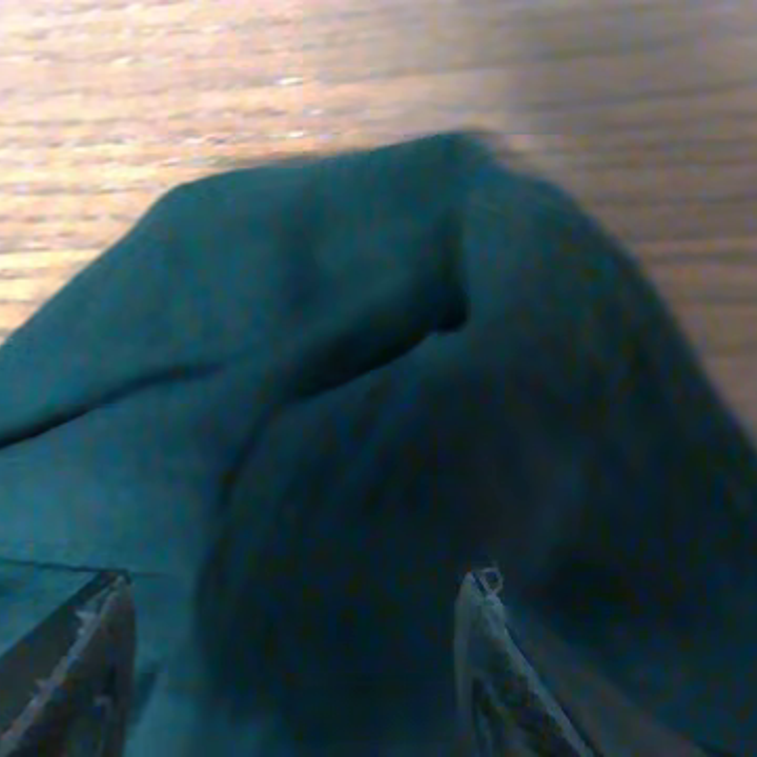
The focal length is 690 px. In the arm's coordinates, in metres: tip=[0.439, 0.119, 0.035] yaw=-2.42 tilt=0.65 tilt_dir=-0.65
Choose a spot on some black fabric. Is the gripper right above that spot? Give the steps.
Black fabric: pixel (356, 392)
Going straight down, the gripper lands at: (327, 593)
Gap right in the picture ≈ 0.006 m
Gap up in the picture ≈ 0.040 m
Picture right, in the arm's axes = (cos(yaw), sin(yaw)) = (cos(-2.42), sin(-2.42)) = (-0.751, -0.661)
Picture up, in the arm's axes = (-sin(yaw), cos(yaw)) = (0.661, -0.751)
Move = gap right * picture right + gap up * picture up = 0.006 * (-0.751, -0.661) + 0.040 * (0.661, -0.751) = (0.022, -0.034) m
New position = tip + move = (0.439, 0.119) + (0.022, -0.034) = (0.461, 0.085) m
Distance to move = sqrt(0.022^2 + (-0.034)^2) = 0.040 m
Lined up (within 0.02 m)? 0.040 >= 0.02, so no
